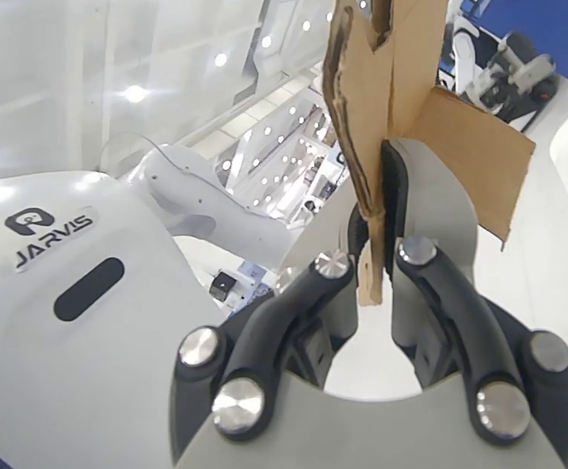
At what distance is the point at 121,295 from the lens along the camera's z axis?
0.384 metres

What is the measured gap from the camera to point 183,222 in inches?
23.55

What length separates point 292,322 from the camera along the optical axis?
0.081m

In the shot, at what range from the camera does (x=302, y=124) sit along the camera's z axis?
6384mm

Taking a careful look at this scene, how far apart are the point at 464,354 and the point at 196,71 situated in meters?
6.094

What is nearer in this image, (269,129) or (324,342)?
(324,342)

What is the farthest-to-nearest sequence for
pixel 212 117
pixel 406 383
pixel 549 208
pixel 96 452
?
pixel 212 117, pixel 406 383, pixel 549 208, pixel 96 452

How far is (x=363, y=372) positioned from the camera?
299.6 cm

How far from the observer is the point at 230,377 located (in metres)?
0.073

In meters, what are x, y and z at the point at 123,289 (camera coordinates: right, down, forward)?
(-0.147, 0.050, 0.387)

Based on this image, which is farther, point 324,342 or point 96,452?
point 96,452

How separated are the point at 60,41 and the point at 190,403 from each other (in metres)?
5.042

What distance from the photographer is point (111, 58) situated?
4.477 meters

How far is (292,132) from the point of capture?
6411 mm

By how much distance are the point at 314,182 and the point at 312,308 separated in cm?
614.0

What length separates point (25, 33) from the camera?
147.29 inches

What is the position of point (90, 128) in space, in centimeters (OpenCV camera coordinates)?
(-244.2, -136.1, 495.9)

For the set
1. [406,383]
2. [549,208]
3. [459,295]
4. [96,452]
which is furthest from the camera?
[406,383]

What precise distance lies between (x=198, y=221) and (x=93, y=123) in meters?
5.095

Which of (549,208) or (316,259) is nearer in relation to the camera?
(316,259)

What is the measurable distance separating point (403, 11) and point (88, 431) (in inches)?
15.21

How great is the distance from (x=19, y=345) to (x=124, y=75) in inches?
207.25

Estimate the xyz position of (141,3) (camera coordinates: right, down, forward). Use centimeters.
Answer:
(-174.7, -276.4, 427.5)
